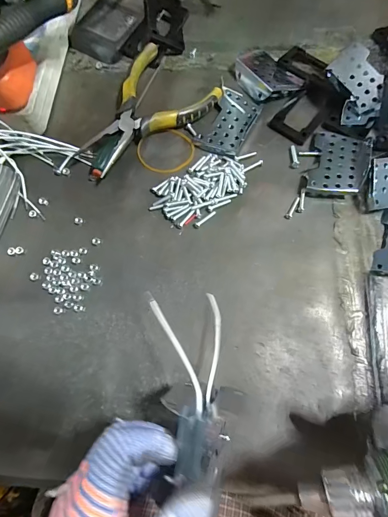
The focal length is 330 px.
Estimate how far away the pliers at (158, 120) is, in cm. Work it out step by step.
Opposite edges: (153, 42), (75, 156)
True size across the view ≈ 13.8 cm
Size in the image = √((153 - 75)² + (156 - 42)²) = 138 px
Depth = focal length · true size / size in the image = 330 · 13.8 / 138 = 33.0 cm
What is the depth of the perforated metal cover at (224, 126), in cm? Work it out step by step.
Opposite edges: (242, 94), (211, 152)
True size across the view ≈ 6.7 cm
Size in the image = √((242 - 211)² + (152 - 94)²) = 66 px
Depth = focal length · true size / size in the image = 330 · 6.7 / 66 = 33.5 cm
